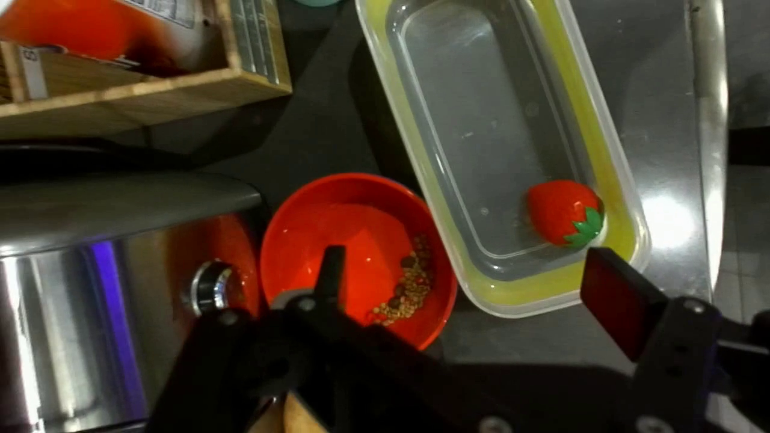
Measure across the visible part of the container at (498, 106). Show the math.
Real size ≈ 12.1 cm
Opposite edges: (415, 170), (604, 102)
Size in the image = √((604 - 415)² + (170 - 102)²) = 201 px
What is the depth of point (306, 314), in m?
0.110
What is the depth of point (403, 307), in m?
0.356
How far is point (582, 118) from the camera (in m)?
0.289
